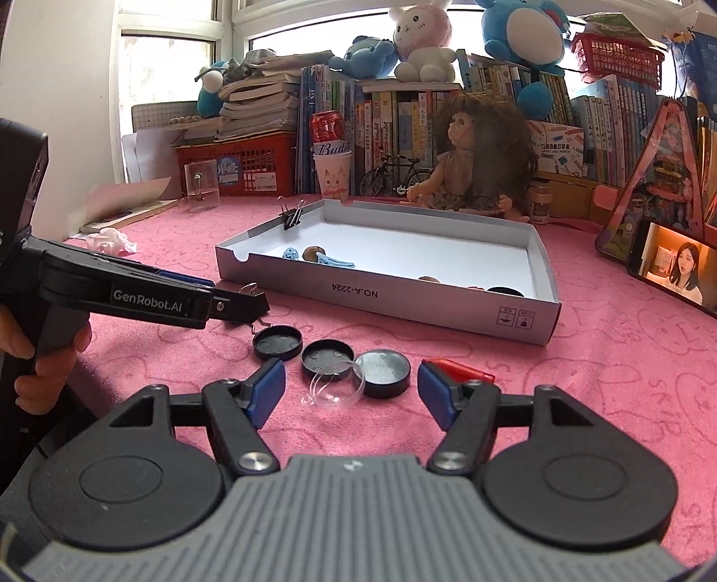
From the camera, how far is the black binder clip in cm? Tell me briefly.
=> Seen from the camera, the black binder clip lies at a depth of 40.4 cm.
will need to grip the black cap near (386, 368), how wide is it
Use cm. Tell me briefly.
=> To fit around the black cap near (386, 368), the fingers should spread 2.7 cm.
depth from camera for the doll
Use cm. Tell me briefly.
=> From where the picture was taken, the doll is about 47.7 cm away.
